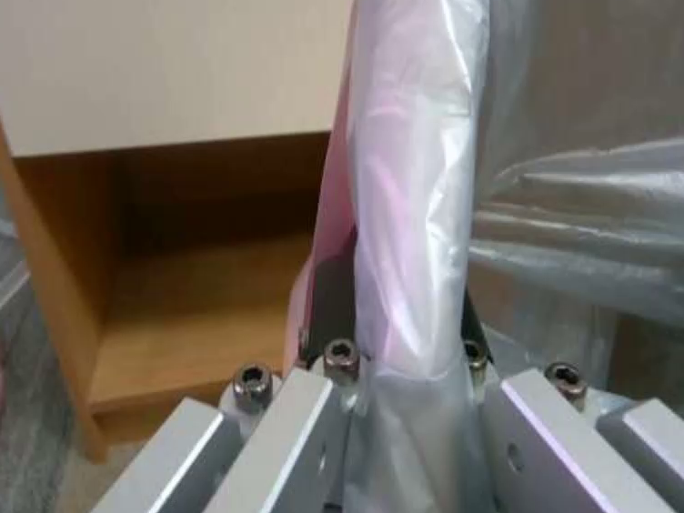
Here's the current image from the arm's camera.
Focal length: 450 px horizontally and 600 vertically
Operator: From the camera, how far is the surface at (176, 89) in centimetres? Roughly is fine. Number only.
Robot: 32
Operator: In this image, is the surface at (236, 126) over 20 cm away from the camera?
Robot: yep
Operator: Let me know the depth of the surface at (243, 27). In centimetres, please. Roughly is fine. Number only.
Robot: 32
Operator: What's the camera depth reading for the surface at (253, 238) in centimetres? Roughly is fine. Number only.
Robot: 64
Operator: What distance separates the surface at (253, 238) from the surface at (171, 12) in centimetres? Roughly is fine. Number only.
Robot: 36
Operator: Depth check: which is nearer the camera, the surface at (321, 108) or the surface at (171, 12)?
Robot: surface at (171, 12)
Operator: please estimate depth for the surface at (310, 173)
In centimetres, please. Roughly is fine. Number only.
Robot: 73
